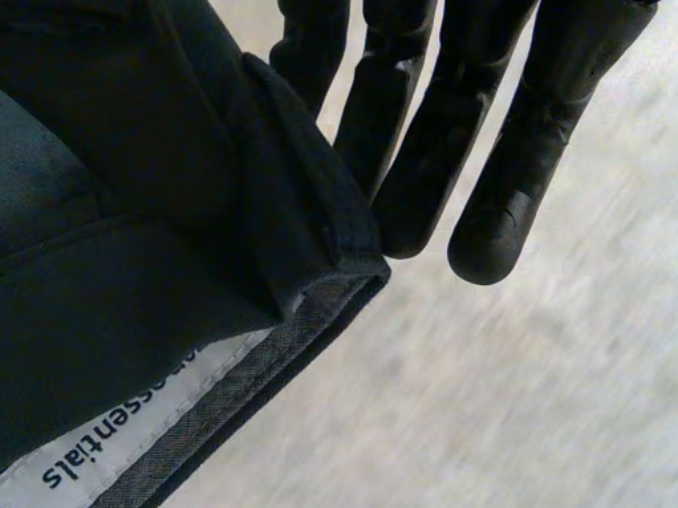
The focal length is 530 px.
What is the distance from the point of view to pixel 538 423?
615 mm

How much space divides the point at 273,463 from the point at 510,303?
35.9 cm

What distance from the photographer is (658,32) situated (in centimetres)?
69.1

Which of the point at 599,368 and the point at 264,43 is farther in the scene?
the point at 264,43

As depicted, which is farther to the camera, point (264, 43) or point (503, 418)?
point (264, 43)

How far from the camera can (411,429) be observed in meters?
0.638

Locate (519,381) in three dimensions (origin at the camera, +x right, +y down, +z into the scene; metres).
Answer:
(0.216, 0.153, 0.629)

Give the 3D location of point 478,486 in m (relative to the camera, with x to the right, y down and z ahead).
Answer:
(0.164, 0.274, 0.610)

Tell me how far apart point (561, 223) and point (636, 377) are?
20.0 centimetres

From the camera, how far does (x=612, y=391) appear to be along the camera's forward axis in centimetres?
60.9

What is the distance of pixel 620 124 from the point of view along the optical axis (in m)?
0.677

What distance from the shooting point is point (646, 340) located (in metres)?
0.615

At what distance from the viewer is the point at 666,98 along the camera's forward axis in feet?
2.207

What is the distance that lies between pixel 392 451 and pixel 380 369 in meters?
0.100

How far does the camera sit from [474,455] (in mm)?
618

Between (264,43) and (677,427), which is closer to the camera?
(677,427)

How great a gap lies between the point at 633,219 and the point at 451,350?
274 mm

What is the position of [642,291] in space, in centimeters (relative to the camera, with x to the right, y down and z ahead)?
(36.1, 4.4, 62.8)

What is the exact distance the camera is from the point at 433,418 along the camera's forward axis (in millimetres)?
636

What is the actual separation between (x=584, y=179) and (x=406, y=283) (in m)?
0.259

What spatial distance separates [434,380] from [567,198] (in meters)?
0.283
